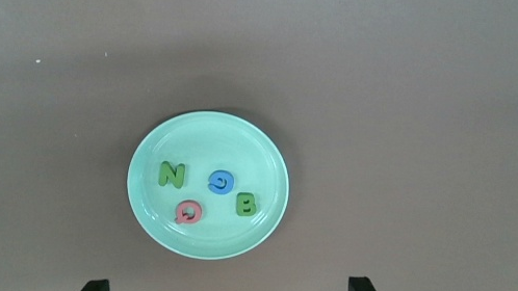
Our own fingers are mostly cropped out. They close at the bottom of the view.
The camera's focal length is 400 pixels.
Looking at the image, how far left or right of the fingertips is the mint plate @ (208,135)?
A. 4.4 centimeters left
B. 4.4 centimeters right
A.
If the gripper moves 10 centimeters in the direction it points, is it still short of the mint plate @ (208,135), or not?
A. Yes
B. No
A.
